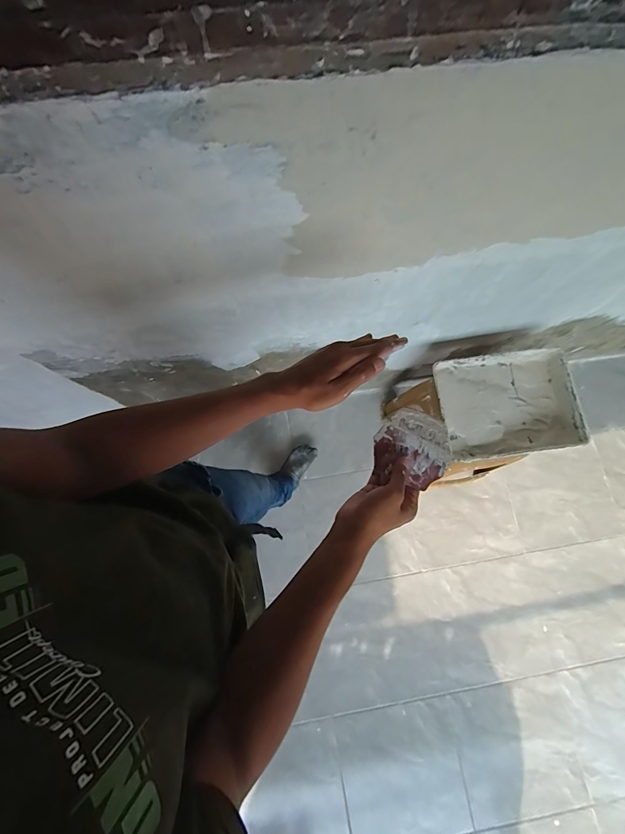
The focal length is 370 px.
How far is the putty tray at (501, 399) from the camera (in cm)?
102.0
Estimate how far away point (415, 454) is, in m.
0.485
